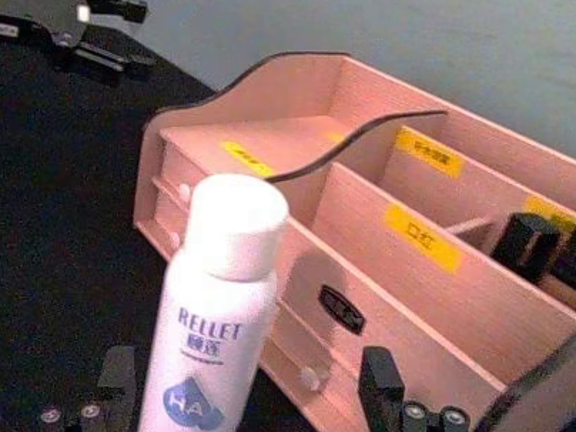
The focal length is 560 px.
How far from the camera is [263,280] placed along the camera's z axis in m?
0.206

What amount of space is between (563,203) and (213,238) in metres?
0.264

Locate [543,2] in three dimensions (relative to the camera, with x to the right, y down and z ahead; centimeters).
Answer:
(19.6, -16.5, 44.7)

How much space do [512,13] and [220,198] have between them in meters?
0.373

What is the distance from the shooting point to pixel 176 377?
0.218 meters

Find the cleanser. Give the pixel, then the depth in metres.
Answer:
(213, 344), 0.207 metres

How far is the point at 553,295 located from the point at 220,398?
6.70 inches

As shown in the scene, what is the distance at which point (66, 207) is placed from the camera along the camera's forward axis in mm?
419

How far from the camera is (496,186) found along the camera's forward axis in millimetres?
341

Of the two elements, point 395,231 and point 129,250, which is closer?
point 395,231

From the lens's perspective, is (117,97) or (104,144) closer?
(104,144)

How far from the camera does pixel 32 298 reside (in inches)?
12.89

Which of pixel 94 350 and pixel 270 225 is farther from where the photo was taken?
pixel 94 350

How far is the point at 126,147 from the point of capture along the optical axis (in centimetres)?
53.6

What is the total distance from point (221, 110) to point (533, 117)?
9.93 inches

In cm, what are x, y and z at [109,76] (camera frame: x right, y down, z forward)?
(-13.2, -10.4, 40.0)

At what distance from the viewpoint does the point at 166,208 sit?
40.5 centimetres

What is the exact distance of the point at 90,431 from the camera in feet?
0.417
